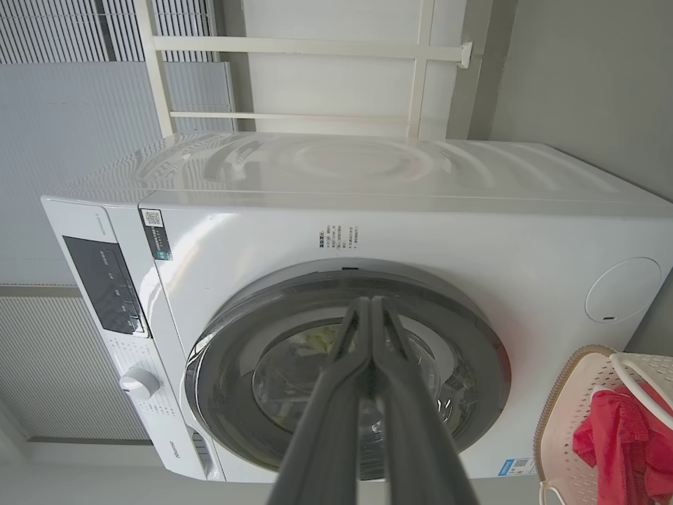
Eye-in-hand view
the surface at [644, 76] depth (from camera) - 0.441 meters
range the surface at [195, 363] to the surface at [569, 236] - 0.482 meters
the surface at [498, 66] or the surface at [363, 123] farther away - The surface at [363, 123]
